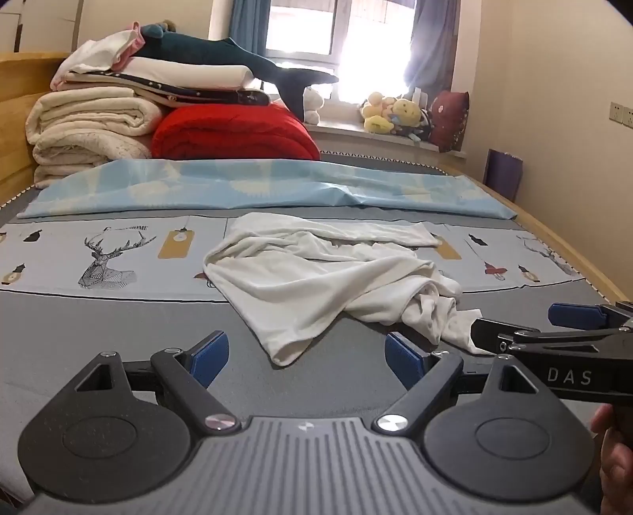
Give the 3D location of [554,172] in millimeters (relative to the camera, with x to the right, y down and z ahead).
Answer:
(1195, -453, 1008)

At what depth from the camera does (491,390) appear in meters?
0.066

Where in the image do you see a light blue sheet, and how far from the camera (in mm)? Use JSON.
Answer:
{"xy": [256, 187], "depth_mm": 805}

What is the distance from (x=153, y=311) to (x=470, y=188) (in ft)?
3.938

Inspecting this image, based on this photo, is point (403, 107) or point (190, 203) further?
point (403, 107)

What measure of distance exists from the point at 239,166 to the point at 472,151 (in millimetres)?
1321

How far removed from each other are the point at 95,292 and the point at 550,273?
1047 mm

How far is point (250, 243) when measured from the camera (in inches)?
20.78

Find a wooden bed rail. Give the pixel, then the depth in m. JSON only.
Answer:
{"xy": [553, 237], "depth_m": 0.760}

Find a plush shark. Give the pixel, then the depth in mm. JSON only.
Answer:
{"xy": [237, 55], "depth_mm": 869}

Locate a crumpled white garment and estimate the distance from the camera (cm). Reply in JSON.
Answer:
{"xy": [316, 277], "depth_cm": 42.1}

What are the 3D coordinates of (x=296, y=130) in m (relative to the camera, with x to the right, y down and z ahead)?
(-0.040, -0.431, 0.878)

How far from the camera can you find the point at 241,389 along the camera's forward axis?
0.302 m

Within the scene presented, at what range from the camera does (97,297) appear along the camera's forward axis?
38.8 centimetres

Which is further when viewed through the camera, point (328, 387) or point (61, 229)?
point (61, 229)

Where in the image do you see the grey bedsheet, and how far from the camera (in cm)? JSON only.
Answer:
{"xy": [118, 325], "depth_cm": 35.0}

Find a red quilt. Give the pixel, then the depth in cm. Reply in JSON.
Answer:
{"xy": [233, 131], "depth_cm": 82.0}

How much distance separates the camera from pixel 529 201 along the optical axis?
1208 millimetres

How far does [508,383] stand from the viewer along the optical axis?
0.078m

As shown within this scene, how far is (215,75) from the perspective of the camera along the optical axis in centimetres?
80.1

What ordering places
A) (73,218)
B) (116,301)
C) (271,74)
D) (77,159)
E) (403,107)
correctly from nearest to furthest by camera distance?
(116,301), (73,218), (77,159), (271,74), (403,107)

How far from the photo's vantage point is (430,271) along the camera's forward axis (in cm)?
50.1

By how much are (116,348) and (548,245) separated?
1192 mm
